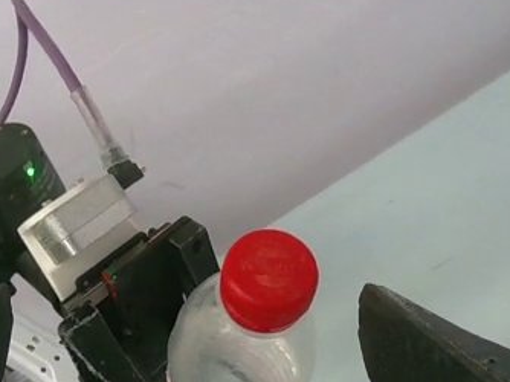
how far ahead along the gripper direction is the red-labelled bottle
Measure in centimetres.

2.3

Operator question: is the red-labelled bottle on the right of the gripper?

yes

